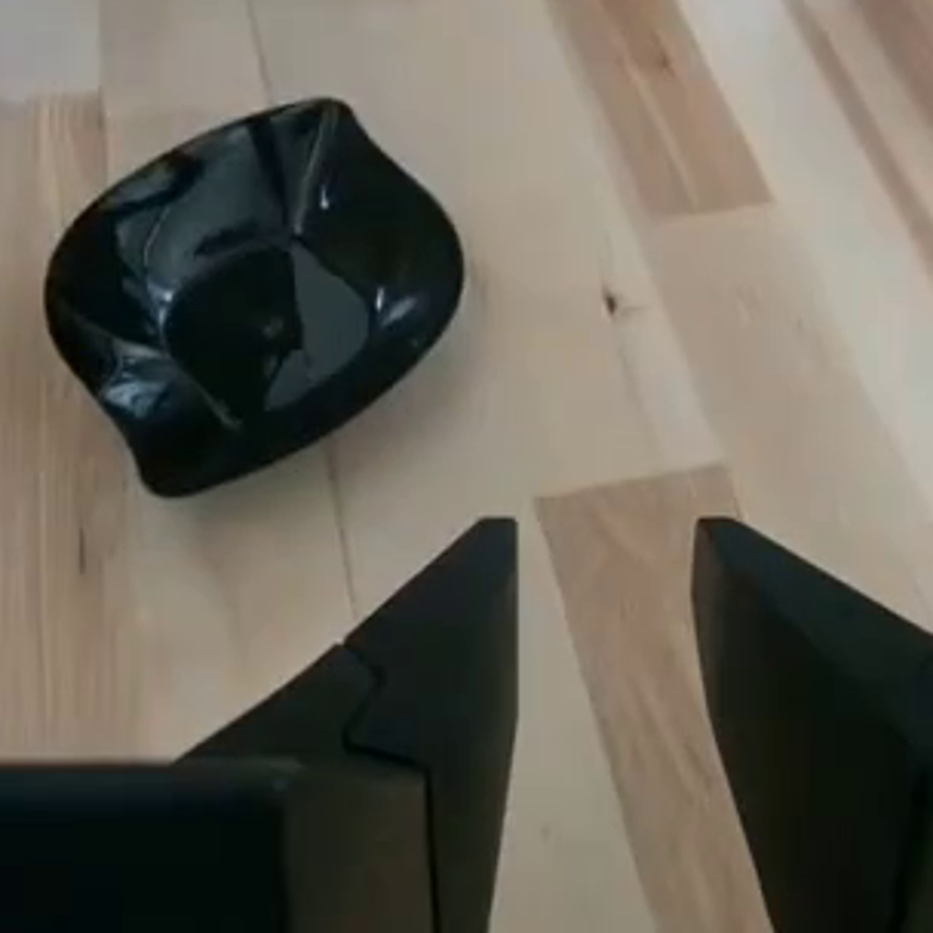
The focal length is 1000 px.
Q1. What distance separates the small black faceted plate seen at (253, 283) from the camera? (in mm)
A1. 224

Q2. Quick check: width of the small black faceted plate seen at (253, 283)? (in mm)
A2. 88

